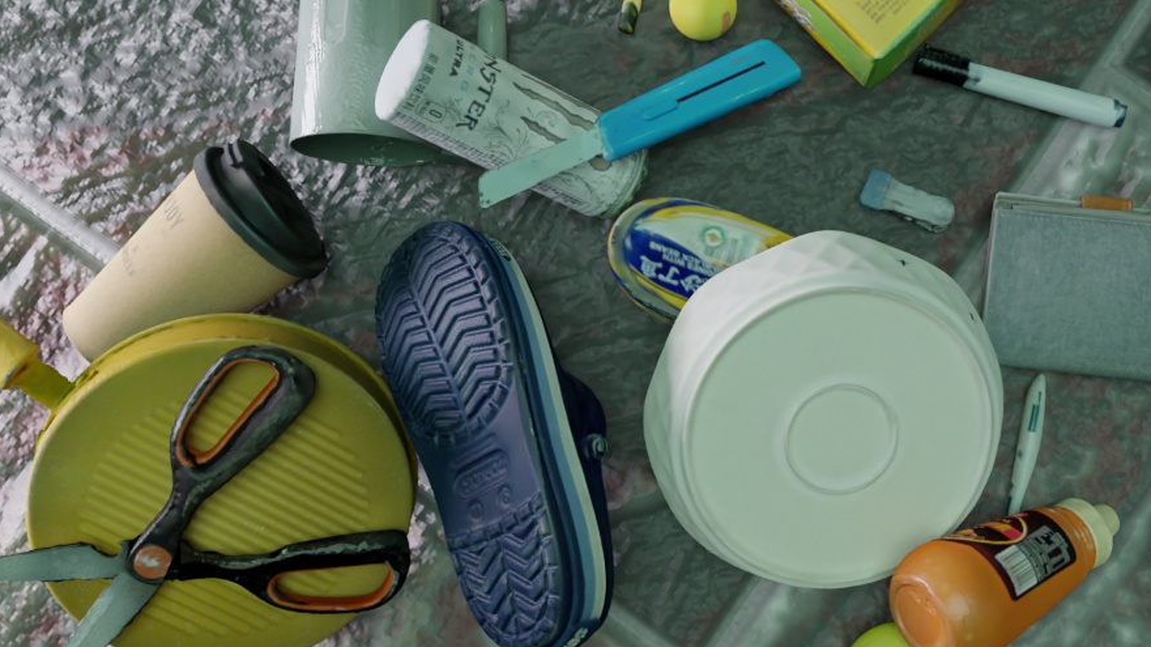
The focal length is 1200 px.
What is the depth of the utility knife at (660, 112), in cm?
67.1
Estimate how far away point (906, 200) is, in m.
0.705
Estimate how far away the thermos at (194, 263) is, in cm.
68.3
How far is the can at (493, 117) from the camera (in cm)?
66.8
